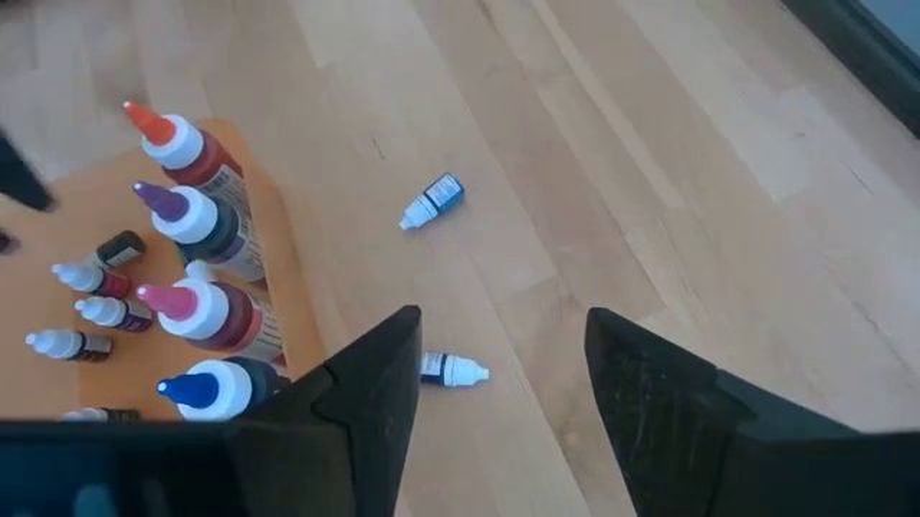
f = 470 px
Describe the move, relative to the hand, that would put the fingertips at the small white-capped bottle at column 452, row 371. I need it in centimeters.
Left: 1.6 centimeters, down: 9.9 centimeters and forward: 13.3 centimeters.
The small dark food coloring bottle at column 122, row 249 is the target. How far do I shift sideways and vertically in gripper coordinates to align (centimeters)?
Left: 24.3 centimeters and down: 5.0 centimeters.
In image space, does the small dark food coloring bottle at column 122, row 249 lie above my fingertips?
Yes.
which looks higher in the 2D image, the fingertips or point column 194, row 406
The fingertips.
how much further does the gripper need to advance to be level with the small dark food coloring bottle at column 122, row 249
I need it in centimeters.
20.3 centimeters.
